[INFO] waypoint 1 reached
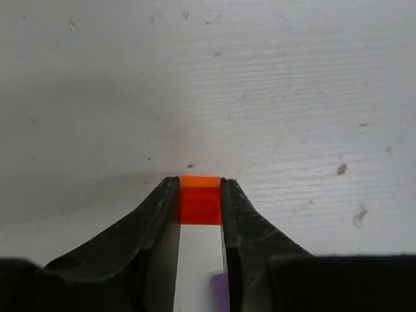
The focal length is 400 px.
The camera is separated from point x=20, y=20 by 15.0 cm.
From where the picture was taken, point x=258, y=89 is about 17.0 cm away.
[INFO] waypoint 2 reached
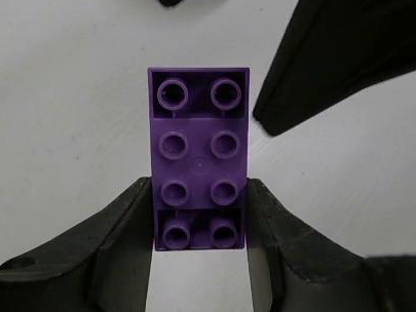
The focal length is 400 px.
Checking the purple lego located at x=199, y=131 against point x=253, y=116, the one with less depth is point x=253, y=116.
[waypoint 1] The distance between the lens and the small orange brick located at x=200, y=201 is 14.9 cm.
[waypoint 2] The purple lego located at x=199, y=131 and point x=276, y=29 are 30.9 cm apart.
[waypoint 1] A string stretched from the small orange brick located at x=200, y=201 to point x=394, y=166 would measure 10.0 cm.
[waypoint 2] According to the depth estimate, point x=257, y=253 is 10.2 cm from the camera.
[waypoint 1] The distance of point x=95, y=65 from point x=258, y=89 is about 6.7 cm.
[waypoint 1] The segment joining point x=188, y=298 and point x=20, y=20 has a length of 14.0 cm.
